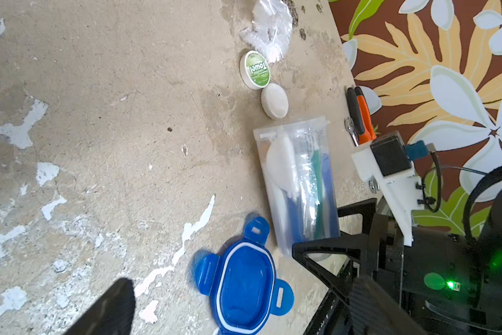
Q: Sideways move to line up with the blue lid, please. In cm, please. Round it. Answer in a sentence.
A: With respect to the gripper tips, the lateral displacement of the blue lid is 1 cm to the left.
